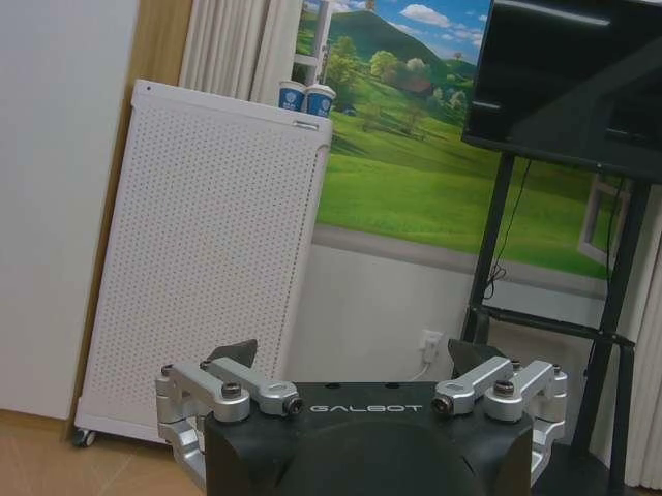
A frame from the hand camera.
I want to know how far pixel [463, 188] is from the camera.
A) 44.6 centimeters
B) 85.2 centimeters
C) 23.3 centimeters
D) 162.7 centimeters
D) 162.7 centimeters
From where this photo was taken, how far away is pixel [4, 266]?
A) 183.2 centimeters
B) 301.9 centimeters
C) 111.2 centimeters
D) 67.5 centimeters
C) 111.2 centimeters
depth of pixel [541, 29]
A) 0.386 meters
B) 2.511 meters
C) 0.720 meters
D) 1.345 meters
D) 1.345 meters
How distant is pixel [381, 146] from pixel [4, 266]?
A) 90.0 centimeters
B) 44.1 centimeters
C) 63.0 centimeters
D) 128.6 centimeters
D) 128.6 centimeters
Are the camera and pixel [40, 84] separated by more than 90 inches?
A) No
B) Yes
A) No
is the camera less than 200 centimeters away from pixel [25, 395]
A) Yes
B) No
A) Yes
